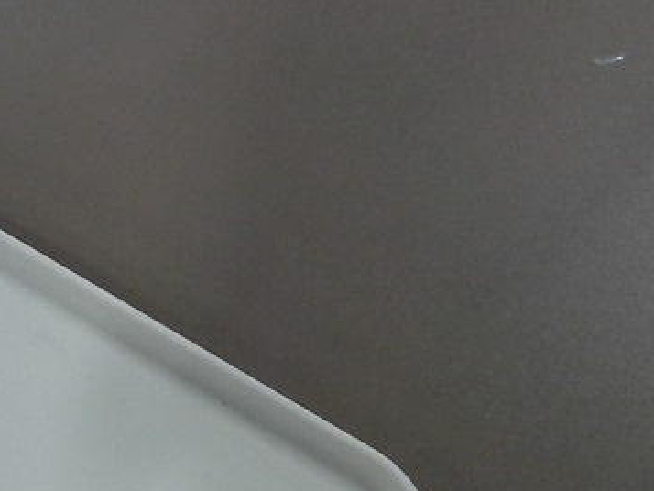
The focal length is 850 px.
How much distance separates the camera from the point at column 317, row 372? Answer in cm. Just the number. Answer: 25.0
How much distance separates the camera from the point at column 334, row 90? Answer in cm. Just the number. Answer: 28.7
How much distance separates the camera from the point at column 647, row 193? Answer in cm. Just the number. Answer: 26.9
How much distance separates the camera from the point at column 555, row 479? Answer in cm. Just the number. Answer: 23.7
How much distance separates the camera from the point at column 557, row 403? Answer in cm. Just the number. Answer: 24.5
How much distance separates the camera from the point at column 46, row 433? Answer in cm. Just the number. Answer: 24.5
